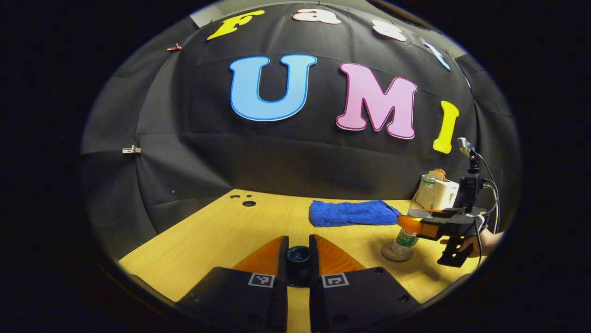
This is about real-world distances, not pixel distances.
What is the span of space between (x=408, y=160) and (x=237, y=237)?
706 millimetres

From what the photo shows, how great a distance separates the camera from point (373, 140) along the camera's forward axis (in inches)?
19.23

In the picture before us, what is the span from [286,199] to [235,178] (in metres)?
0.251

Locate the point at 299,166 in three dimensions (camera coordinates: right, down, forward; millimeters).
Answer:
(14, -14, 566)

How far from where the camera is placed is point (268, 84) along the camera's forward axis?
17.40 inches

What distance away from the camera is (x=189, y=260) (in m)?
0.191

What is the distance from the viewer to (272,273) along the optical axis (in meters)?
0.070

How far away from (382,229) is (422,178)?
1.272 ft

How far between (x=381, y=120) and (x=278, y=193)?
539mm

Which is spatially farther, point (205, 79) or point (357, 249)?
point (205, 79)

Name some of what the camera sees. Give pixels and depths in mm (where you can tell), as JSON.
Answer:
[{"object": "worktop", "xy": [259, 226], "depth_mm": 399}, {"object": "round brown coaster", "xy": [394, 256], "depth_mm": 229}, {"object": "dark blue teacup lid", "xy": [299, 254]}]

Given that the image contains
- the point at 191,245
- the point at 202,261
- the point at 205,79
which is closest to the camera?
the point at 202,261

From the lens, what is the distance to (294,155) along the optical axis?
0.546m

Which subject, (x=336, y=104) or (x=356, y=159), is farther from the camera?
(x=356, y=159)

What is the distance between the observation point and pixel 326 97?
1.475 feet

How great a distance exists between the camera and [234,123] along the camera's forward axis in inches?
19.94

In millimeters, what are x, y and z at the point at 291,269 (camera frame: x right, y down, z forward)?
(-3, 77, 79)

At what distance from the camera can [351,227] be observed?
40.4cm
